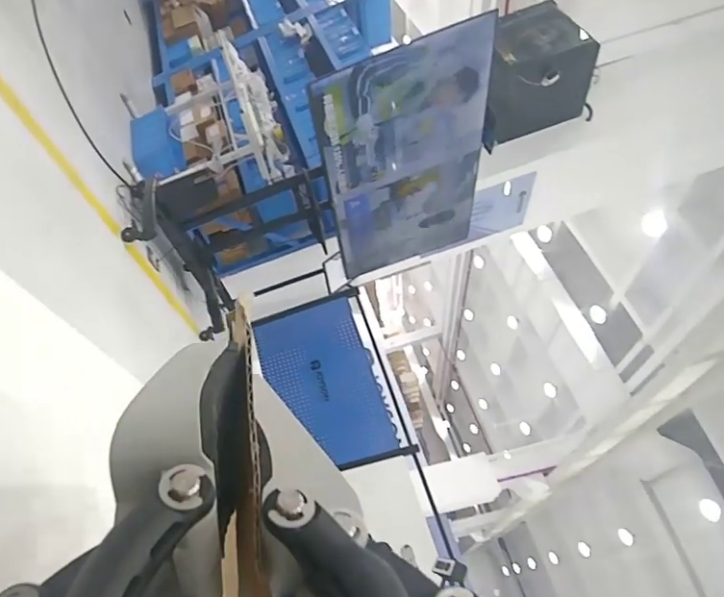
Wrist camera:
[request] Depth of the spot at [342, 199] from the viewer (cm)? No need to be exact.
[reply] It's about 268 cm away.
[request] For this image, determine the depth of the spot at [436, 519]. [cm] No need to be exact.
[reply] Roughly 334 cm.
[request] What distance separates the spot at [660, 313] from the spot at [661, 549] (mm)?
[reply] Straight line: 2707 mm.
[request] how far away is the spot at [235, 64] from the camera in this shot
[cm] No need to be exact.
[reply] Around 284 cm.
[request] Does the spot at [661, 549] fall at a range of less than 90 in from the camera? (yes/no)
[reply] no
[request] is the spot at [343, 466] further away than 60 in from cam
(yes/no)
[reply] yes
